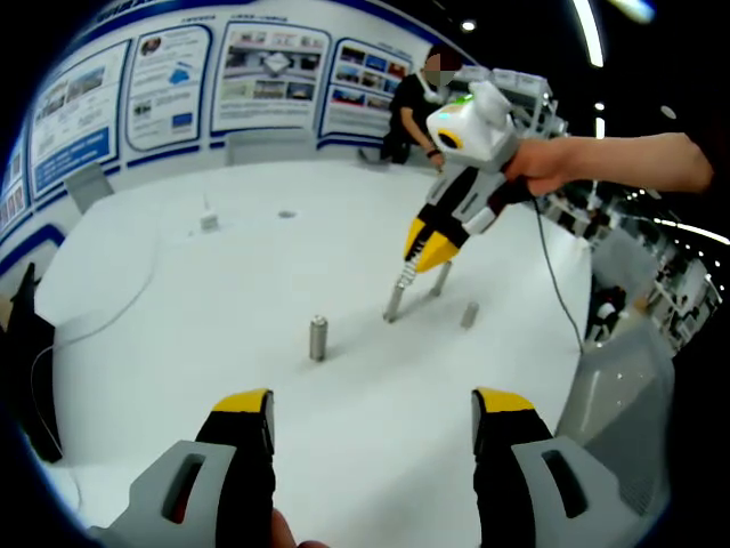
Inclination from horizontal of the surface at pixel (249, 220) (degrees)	0
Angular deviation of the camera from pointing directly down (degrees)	55
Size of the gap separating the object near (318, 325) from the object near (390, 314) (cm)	9
